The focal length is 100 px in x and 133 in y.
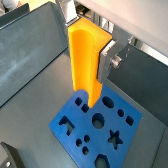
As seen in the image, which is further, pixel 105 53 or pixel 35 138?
pixel 35 138

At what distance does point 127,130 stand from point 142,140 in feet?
0.27

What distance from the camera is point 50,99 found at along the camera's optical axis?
0.45 metres

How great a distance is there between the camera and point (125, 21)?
0.07 meters

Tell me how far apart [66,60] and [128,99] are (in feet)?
1.11

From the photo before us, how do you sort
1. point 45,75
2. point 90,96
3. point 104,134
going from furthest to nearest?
point 45,75 > point 104,134 > point 90,96

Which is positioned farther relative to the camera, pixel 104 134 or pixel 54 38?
pixel 54 38

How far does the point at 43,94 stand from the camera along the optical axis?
0.46m

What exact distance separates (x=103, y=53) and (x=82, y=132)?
10.41 inches

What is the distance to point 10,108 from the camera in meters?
0.43

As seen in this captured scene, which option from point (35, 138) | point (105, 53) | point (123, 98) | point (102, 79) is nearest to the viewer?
point (105, 53)

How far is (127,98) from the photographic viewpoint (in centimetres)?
43.3

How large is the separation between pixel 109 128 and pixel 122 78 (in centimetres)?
17.3

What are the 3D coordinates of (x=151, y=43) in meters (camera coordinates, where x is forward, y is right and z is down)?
(0.066, 0.045, -0.020)

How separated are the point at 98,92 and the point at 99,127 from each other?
9.67 inches

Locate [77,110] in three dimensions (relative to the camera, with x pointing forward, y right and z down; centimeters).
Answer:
(36.5, -1.6, 7.1)

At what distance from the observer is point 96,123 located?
1.270 feet

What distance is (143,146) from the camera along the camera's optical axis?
347 millimetres

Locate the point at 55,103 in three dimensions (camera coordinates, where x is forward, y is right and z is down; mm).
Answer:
(437, -114, 62)

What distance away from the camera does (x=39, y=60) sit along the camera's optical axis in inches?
20.43

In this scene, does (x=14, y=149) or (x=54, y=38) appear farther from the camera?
(x=54, y=38)

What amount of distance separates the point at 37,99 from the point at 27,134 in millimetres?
116

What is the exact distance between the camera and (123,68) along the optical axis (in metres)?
0.40
